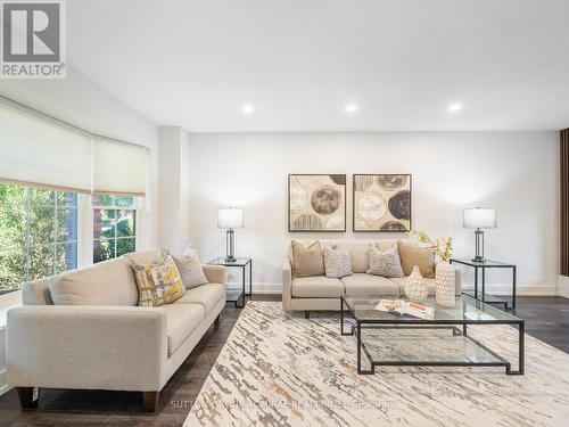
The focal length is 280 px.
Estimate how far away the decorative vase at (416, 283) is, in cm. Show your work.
Opposite edges: (414, 265), (425, 300)
Actual span ≈ 34.2 cm
Apparent span = √((425 − 414)² + (300 − 265)²) = 37 px
Distance from the camera = focal length × actual span / apparent span = 280 × 34.2 / 37 = 258.8 cm
